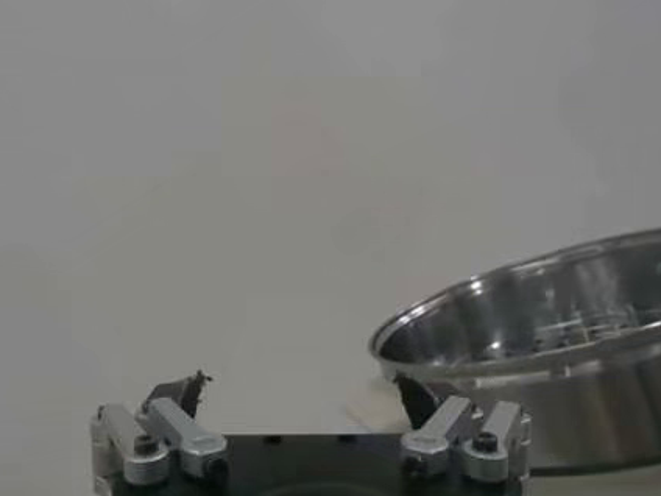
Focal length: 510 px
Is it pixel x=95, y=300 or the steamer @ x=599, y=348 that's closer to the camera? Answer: I'd say the steamer @ x=599, y=348.
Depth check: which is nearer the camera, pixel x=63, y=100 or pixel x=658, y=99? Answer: pixel x=63, y=100
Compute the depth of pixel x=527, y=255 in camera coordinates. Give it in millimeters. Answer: 720 millimetres or so.
